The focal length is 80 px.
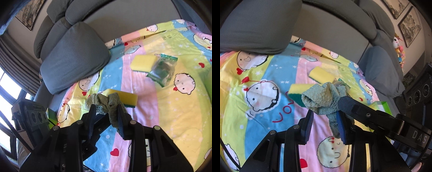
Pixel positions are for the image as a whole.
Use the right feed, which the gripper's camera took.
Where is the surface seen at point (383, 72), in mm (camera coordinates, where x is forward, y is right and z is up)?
(533, 478, 152)

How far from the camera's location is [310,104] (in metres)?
0.104

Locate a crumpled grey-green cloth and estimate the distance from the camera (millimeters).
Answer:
[322, 98], 97 millimeters

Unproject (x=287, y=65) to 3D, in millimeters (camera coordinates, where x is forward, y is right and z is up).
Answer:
(293, -152, 99)

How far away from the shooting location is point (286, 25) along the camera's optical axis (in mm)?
239

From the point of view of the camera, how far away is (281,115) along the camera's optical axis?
0.171 meters

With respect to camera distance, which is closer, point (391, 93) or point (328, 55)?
point (328, 55)

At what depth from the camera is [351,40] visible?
0.518m

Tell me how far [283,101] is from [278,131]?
0.078 m

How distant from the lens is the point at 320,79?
0.970 ft

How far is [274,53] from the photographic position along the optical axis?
0.288 m

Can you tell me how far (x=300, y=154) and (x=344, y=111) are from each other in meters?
0.145

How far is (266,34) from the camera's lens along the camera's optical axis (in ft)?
0.639

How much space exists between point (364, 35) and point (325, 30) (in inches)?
13.20

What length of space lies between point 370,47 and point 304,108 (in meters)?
0.741

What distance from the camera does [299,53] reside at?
413 mm

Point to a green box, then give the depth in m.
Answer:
[381,105], 0.402 m

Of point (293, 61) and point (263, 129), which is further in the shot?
point (293, 61)

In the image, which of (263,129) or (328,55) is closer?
(263,129)

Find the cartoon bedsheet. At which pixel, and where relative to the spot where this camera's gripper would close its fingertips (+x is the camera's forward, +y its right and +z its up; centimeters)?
(263,74), offset (8.1, -20.3, 8.9)
